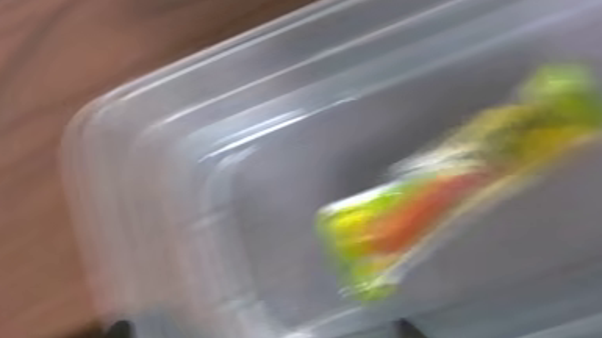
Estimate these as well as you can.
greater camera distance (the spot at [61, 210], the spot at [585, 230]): the spot at [61, 210]
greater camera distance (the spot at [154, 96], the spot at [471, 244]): the spot at [471, 244]
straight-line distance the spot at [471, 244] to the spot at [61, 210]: 22.4 cm
